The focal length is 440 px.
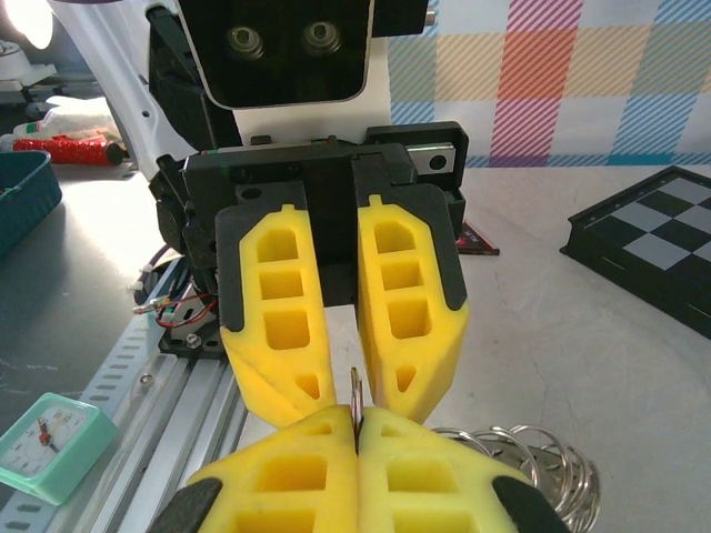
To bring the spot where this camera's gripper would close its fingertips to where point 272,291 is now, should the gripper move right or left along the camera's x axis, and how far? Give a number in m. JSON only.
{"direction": "left", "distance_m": 0.022}

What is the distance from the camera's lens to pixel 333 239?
15.5cm

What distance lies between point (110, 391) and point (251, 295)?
0.33m

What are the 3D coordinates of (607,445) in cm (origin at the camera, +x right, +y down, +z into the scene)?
(18.0, 12.4, 30.2)

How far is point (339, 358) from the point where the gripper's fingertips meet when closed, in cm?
29.1

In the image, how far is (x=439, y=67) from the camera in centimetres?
59.8

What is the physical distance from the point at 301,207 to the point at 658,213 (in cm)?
45.1

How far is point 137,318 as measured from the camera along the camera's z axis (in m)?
0.44

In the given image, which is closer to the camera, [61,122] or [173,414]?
[173,414]

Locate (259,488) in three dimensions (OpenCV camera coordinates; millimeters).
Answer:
(-14, 33, 66)

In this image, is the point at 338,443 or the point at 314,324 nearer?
the point at 338,443

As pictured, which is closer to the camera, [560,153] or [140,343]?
[140,343]

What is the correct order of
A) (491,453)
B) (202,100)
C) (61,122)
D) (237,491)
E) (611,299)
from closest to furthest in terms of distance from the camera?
(237,491) → (202,100) → (491,453) → (611,299) → (61,122)

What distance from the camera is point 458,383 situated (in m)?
0.35

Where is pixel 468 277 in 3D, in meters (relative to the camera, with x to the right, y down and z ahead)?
(0.121, 0.009, 0.448)

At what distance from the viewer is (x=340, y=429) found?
8.0 centimetres

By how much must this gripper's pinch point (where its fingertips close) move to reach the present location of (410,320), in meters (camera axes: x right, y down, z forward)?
(0.014, -0.021, 0.022)

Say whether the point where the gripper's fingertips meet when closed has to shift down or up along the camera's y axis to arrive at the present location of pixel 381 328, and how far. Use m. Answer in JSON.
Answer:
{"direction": "up", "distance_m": 0.020}

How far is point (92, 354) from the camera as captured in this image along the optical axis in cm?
40.5

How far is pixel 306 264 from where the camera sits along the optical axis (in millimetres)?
115

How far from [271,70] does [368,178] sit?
0.131ft

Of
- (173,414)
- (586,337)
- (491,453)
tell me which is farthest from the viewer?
(586,337)

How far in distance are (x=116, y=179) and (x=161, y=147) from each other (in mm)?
401

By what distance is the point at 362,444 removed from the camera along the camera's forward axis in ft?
0.24

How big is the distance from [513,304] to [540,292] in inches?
1.32

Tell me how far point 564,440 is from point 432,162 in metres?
0.25

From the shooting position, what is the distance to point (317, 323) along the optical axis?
0.354 ft
